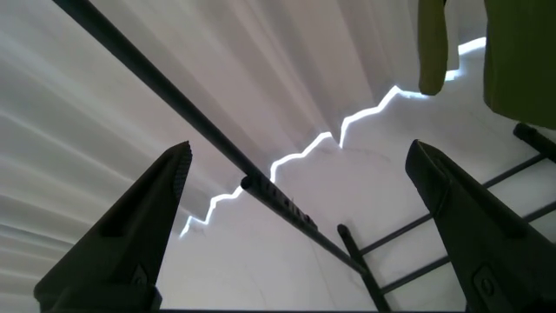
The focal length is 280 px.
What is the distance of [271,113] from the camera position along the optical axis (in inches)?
47.32

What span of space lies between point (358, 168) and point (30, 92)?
1170mm

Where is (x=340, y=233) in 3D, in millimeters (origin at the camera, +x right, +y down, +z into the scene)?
(241, 283, 1070)

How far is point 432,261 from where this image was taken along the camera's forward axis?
2.990ft

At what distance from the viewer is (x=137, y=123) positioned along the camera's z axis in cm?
102.4

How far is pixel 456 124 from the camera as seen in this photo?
1.105 metres

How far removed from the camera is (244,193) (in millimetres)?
1429

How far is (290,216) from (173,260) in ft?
3.618

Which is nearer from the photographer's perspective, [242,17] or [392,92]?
[242,17]

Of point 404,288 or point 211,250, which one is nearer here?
point 404,288

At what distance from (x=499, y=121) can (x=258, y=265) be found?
1085mm

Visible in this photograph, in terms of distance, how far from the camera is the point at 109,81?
0.885m

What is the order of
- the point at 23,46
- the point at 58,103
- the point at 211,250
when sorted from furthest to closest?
the point at 211,250, the point at 58,103, the point at 23,46

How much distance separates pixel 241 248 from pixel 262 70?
0.769 meters

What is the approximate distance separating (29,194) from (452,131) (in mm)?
1640

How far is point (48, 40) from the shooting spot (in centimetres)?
75.9

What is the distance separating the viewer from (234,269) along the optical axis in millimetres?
1232

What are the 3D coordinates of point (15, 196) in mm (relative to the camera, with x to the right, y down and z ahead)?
(-979, 143, 1052)

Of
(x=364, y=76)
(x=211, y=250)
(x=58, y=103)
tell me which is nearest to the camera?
(x=58, y=103)

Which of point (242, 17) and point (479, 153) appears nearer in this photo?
point (242, 17)

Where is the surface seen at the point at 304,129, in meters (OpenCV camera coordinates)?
(0.132, -0.133, 1.327)

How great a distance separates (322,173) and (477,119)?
63.7 cm

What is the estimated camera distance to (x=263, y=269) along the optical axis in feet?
3.848
